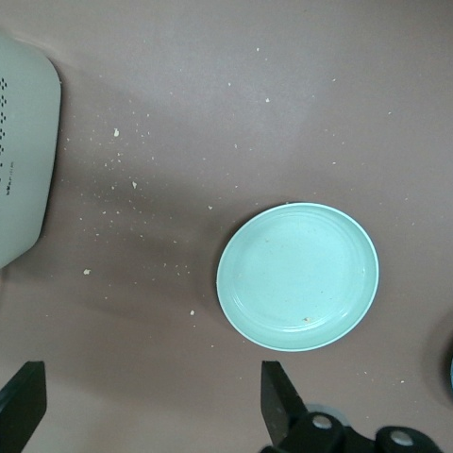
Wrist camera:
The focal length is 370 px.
- the blue plate at pixel (297, 276) width across: 19.9 centimetres
- sensor-to-blue plate at pixel (297, 276) distance: 46.9 centimetres
